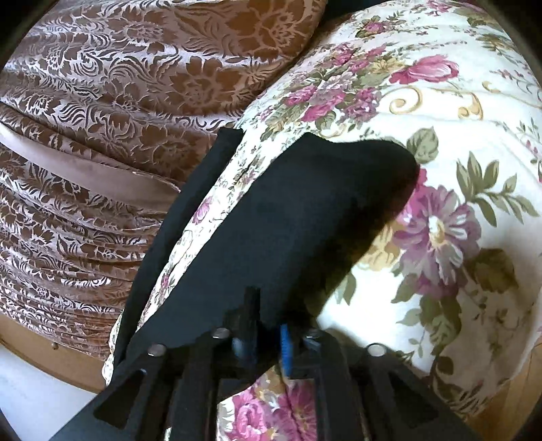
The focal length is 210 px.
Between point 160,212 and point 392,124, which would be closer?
point 392,124

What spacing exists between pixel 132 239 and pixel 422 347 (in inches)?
28.58

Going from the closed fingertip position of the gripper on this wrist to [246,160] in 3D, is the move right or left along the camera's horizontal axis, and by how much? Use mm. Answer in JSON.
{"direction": "left", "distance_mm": 31}

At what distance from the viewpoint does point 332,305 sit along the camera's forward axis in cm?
9.3

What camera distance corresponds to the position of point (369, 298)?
80 mm

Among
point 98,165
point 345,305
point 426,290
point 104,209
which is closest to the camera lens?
point 426,290

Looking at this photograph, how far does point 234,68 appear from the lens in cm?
35.5

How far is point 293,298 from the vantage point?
10.1 cm

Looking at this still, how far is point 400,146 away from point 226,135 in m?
0.361

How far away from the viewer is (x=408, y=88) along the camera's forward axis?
0.104m

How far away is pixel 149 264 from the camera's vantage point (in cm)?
41.2

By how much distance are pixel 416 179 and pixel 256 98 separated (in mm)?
511

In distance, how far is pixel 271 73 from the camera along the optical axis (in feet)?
1.268

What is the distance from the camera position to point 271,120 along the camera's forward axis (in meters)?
0.293

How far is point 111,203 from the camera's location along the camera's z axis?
0.511 metres

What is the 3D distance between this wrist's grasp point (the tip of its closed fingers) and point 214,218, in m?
0.197

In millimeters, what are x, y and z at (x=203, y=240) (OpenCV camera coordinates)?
(-92, 5, 292)

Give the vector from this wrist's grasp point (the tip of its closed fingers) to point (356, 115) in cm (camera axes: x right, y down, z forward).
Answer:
(7.6, -14.1, 1.6)

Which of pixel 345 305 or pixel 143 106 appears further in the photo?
pixel 143 106

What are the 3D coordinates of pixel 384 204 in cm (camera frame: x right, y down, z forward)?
(5.7, -1.6, 8.8)

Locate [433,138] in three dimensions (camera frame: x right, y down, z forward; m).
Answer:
(0.092, -0.054, 0.078)

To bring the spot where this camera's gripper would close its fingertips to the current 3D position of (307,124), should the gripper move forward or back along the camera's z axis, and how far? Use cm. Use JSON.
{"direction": "forward", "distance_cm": 8.1}

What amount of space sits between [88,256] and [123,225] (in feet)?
0.689

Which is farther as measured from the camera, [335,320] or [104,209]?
[104,209]

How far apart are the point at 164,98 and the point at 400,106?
1.733ft

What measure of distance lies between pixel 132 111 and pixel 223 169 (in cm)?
34.6

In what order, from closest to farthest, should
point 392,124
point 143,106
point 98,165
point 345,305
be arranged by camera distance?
point 345,305
point 392,124
point 98,165
point 143,106
